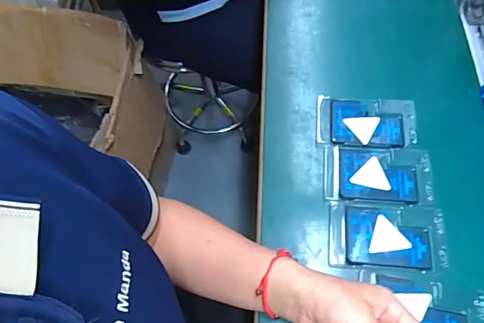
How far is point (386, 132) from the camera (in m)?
0.505
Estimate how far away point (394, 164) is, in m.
0.468
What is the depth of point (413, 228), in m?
0.435
